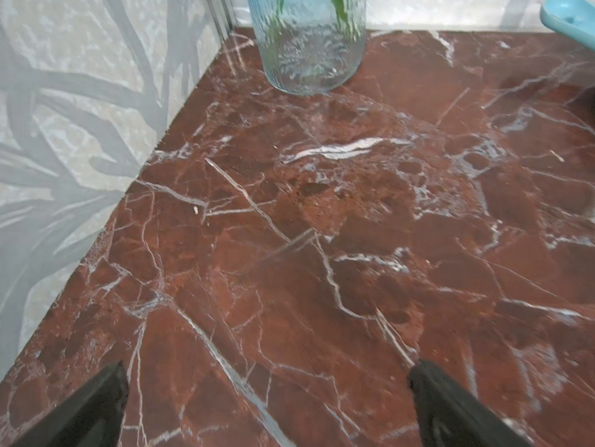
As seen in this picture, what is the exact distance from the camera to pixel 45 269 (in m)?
0.293

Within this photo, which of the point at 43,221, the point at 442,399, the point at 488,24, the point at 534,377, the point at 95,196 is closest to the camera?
the point at 442,399

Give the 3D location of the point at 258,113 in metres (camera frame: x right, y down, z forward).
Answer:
(-0.048, -0.123, 0.334)

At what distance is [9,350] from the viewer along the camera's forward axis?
0.905 feet

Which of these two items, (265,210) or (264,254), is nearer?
(264,254)

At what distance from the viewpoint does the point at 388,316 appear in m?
0.220

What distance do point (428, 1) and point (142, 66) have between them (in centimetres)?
36.9

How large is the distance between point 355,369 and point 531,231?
16.5cm

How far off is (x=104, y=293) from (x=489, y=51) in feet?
1.508

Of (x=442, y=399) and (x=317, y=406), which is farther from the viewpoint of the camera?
(x=317, y=406)

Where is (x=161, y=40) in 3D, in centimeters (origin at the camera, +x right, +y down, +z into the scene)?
(-18.7, -23.2, 36.3)

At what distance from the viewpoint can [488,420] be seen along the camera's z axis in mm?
73

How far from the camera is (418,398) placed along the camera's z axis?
0.096m

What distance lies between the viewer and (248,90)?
13.93 inches

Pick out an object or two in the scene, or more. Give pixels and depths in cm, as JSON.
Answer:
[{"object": "vase", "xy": [309, 36], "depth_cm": 29.3}]

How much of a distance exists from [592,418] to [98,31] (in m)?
0.502

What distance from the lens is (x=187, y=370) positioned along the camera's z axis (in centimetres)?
21.9

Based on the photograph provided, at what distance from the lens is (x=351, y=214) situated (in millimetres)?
260
